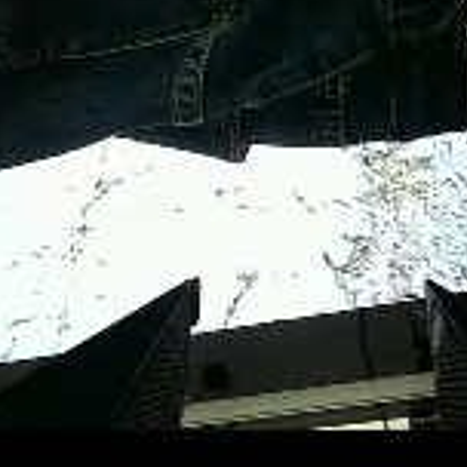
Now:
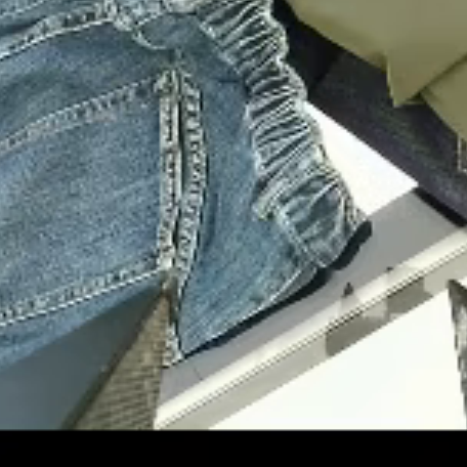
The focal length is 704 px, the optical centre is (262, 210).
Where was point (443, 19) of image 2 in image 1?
out of view
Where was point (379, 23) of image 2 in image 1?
out of view
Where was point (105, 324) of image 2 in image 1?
on the gripper
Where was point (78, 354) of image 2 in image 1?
on the gripper
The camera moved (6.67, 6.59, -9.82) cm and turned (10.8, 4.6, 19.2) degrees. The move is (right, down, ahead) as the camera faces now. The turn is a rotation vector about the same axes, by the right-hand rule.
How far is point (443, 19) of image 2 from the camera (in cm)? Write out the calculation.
Match in image 1: out of view, so can't triangulate
Depth ~ 33.1 cm
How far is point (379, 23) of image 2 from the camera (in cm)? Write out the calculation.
Match in image 1: out of view, so can't triangulate
Depth ~ 34.3 cm
